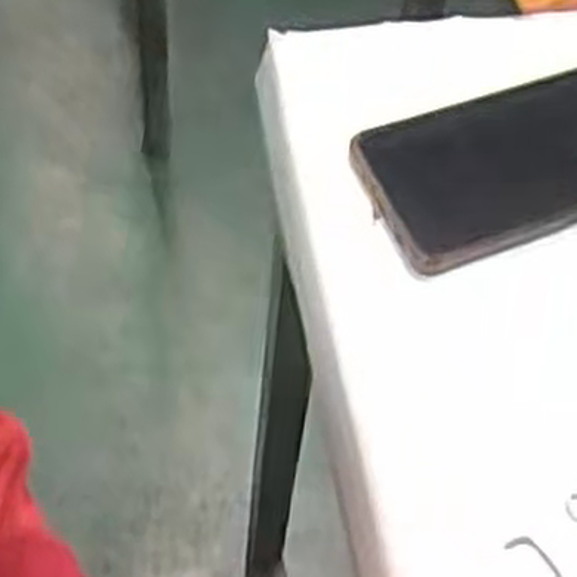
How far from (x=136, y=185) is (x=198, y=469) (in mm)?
377

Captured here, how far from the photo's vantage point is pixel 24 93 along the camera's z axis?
159.0 centimetres

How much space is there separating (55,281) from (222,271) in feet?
0.730

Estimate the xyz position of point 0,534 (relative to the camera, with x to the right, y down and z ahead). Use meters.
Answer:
(-0.076, 0.065, 0.329)

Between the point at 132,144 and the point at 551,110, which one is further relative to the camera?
the point at 132,144

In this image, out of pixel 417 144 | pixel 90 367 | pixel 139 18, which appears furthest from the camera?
pixel 139 18

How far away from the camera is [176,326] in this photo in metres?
1.504

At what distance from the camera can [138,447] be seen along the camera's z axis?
1307 mm

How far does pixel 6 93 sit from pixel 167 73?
266mm

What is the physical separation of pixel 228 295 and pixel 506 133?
0.971 meters

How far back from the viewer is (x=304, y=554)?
1.151 meters

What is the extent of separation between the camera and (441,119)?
0.551 metres

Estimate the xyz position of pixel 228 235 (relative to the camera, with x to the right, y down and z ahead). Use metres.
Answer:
(-0.075, -0.067, 1.498)

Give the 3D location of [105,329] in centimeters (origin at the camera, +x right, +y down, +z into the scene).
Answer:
(-20.7, 4.5, 138.2)

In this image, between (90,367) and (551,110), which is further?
(90,367)

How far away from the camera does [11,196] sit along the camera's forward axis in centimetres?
141.0

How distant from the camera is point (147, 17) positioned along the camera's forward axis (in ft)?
4.828

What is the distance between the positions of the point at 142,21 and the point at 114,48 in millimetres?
64

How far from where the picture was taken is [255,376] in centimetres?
148.7

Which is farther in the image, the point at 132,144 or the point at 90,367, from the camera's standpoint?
the point at 132,144

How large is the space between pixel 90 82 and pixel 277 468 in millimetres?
703

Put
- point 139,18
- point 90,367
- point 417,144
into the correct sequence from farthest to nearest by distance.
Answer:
point 139,18 → point 90,367 → point 417,144

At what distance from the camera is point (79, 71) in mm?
1548
